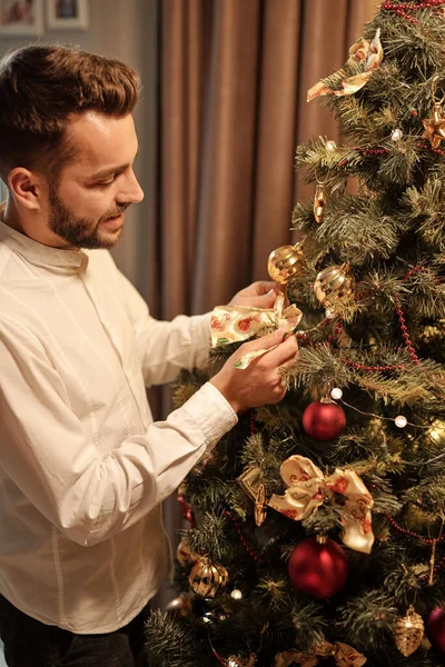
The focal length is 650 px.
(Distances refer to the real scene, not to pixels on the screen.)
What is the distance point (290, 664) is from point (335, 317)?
1.95 feet

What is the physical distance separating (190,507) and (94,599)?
284 millimetres

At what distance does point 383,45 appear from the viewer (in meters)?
1.03

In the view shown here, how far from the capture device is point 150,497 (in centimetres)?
109

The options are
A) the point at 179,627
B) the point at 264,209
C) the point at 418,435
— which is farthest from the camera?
the point at 264,209

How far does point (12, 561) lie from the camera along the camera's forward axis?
47.7 inches

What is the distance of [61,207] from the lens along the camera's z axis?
1.14 meters

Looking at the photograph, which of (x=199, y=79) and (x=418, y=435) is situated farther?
(x=199, y=79)

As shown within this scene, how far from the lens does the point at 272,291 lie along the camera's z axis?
126 cm

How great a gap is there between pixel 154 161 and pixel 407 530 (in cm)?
117

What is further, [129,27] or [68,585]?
[129,27]

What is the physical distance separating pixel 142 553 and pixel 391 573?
526mm

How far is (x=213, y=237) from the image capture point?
5.31 ft

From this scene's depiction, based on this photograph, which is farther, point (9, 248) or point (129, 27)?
point (129, 27)

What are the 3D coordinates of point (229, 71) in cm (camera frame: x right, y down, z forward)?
(2, -61, 152)

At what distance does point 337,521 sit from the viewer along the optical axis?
3.12 ft

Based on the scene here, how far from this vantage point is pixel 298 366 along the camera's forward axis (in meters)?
1.00

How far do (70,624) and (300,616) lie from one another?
1.53 ft

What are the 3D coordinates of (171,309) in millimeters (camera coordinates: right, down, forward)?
(-137, -65, 1760)

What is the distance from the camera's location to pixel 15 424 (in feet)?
3.41

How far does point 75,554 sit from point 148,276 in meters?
0.84

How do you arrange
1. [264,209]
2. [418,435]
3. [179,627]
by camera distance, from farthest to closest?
[264,209] > [179,627] > [418,435]

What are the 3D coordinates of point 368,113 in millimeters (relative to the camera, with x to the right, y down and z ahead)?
(233, -351, 1039)
